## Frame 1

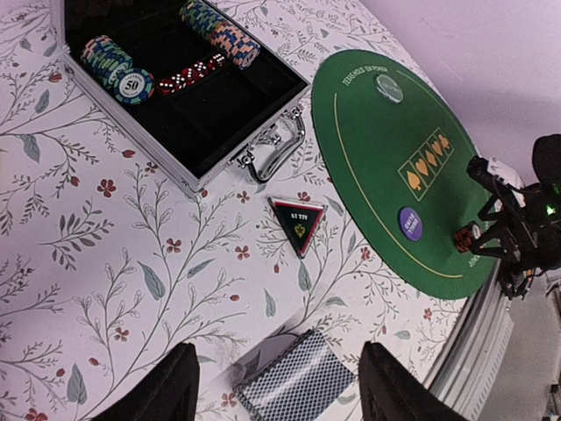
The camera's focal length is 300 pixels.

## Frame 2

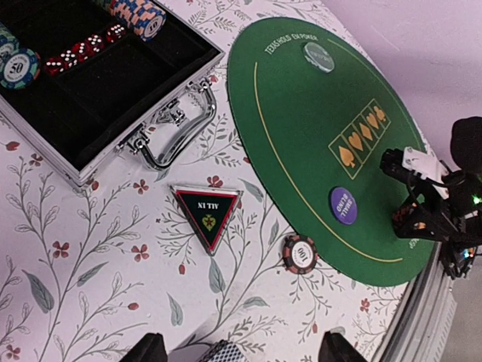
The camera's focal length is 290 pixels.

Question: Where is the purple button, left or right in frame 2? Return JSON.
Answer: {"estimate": "right"}

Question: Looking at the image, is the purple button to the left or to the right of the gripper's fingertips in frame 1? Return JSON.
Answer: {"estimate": "right"}

